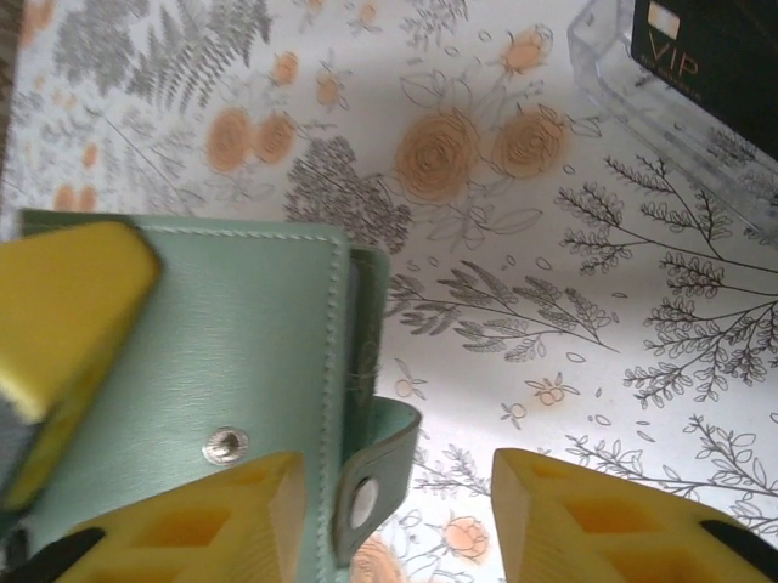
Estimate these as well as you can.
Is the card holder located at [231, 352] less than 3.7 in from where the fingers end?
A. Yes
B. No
A.
